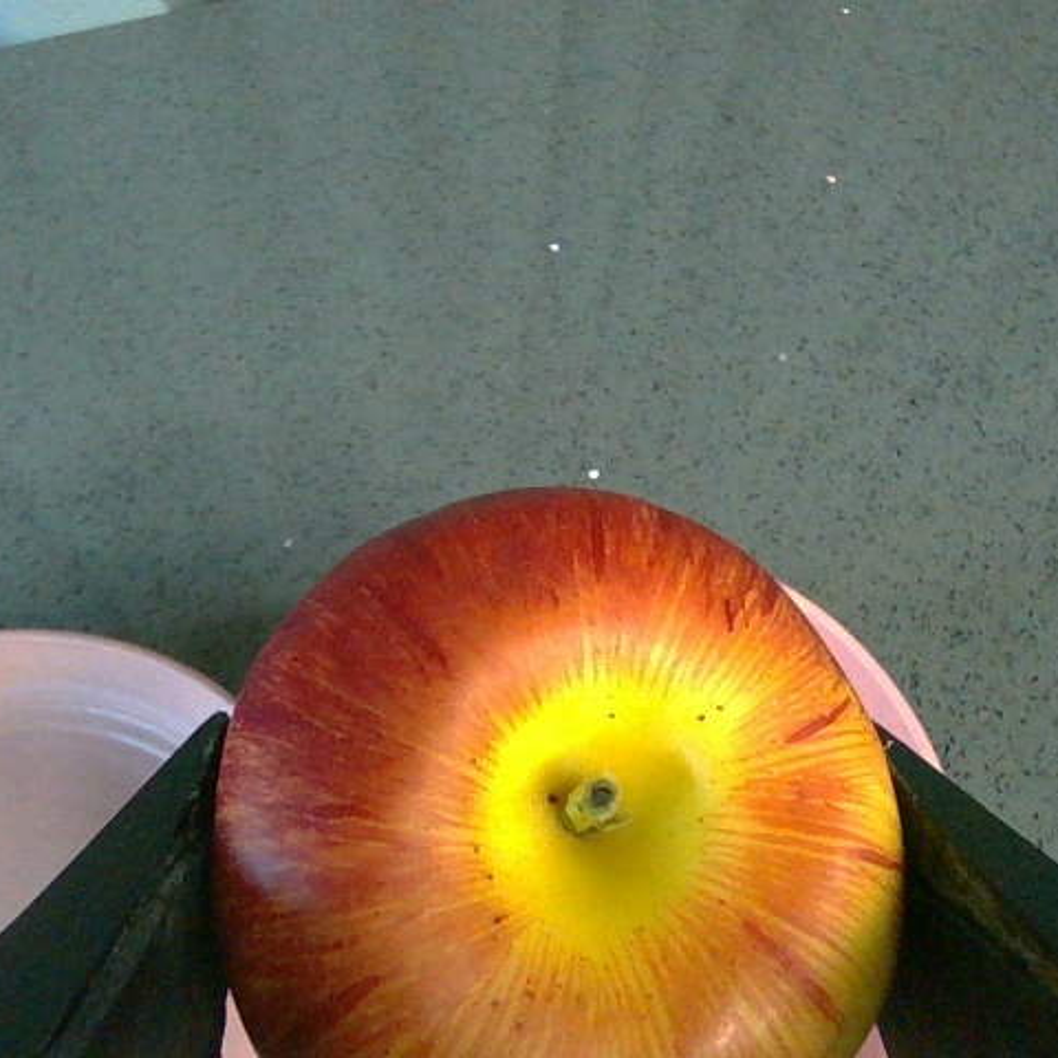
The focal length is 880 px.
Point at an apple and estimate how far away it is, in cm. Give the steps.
Pixel: (558, 794)
Opposite edges: (221, 772), (887, 772)
Span in the image = 887 − 221 = 666 px
Physical span ≈ 6.1 cm
Depth = focal length × physical span ÷ span in the image = 880 × 6.1 ÷ 666 = 8.1 cm
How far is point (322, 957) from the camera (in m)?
0.07
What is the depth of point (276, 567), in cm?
27.9
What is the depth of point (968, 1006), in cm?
7.1
